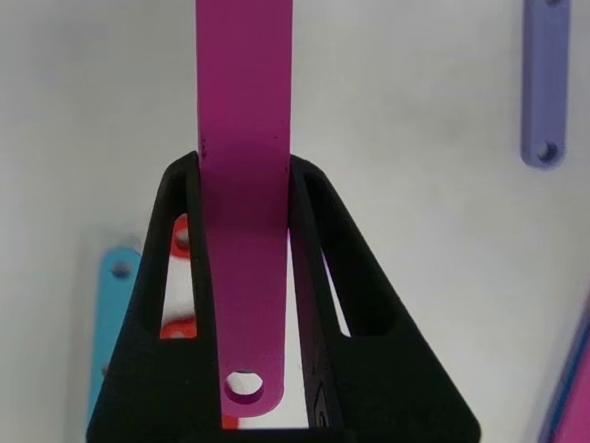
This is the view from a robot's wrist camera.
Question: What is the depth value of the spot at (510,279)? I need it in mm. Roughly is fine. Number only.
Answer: 288

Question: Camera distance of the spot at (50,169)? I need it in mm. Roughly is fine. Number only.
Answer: 217

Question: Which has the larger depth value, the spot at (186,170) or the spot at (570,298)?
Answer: spot at (570,298)

